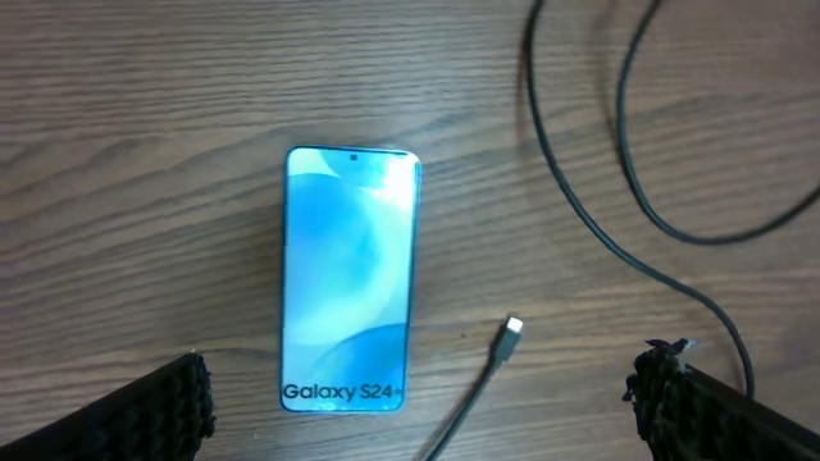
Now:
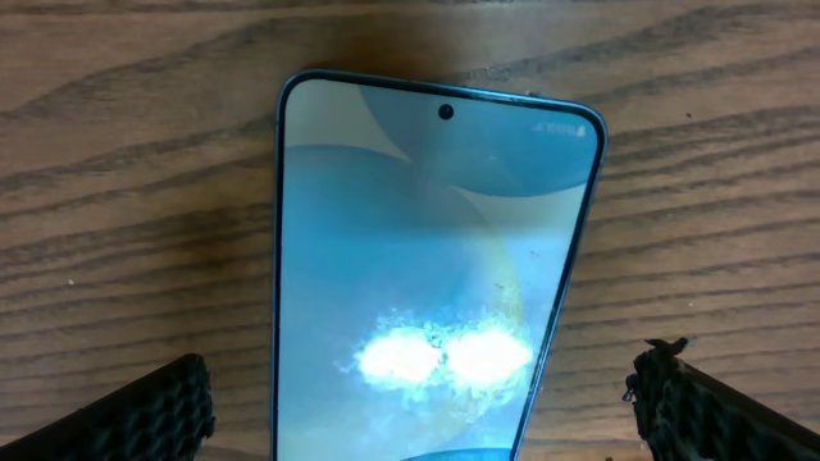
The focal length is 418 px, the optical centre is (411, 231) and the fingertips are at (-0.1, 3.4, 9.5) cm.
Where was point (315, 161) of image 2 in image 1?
[302, 180]
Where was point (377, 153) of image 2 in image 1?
[327, 175]
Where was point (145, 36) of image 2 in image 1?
[226, 136]
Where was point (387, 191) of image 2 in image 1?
[332, 191]
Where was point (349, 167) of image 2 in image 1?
[316, 181]
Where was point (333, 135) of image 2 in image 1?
[308, 169]
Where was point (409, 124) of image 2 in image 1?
[339, 163]
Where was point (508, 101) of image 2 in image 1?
[379, 152]
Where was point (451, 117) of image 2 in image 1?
[356, 159]
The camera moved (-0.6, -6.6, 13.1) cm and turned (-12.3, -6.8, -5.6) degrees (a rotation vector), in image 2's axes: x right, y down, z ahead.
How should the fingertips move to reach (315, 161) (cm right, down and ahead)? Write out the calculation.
Match in image 1: (302, 180)
Lens distortion: small
Without the rotation = (302, 180) rotated by (12.3, 6.8, 5.6) degrees = (359, 79)
Parallax in y = 79 - 161 = -82 px
Pixels from centre = 79 - 231 = -152 px
Depth = (focal length · move down - pixels from centre · move ahead) / parallax = (418 · (-6.6) - (-152) · 13.1) / (-82) = (-2758.8 - (-1991.2)) / (-82) = -767.6 / (-82) = 9.4 cm
Right of the camera = (x - centre x) · depth / focal length = (315 - 411) · 9.4 / 418 = -2.2 cm
Down from the camera = (y - centre y) · depth / focal length = (161 - 231) · 9.4 / 418 = -1.6 cm
From the fingertips = (right, down, depth) - fingertips = (-2.2, -1.6, 9.4) - (-0.1, 3.4, 9.5) = (-2.1, -5.0, -0.1) cm
Would closing now pinch that exact spot? no
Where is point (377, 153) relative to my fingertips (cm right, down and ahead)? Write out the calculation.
Match in image 1: (327, 175)
Lens distortion: small
Without the rotation = (327, 175) rotated by (12.3, 6.8, 5.6) degrees = (385, 75)
Parallax in y = 75 - 153 = -78 px
Pixels from centre = 75 - 231 = -156 px
Depth = (focal length · move down - pixels from centre · move ahead) / parallax = (418 · (-6.6) - (-156) · 13.1) / (-78) = (-2758.8 - (-2043.6)) / (-78) = -715.2 / (-78) = 9.2 cm
Right of the camera = (x - centre x) · depth / focal length = (377 - 411) · 9.2 / 418 = -0.7 cm
Down from the camera = (y - centre y) · depth / focal length = (153 - 231) · 9.2 / 418 = -1.7 cm
From the fingertips = (right, down, depth) - fingertips = (-0.7, -1.7, 9.2) - (-0.1, 3.4, 9.5) = (-0.6, -5.1, -0.3) cm
Would closing now pinch that exact spot? no
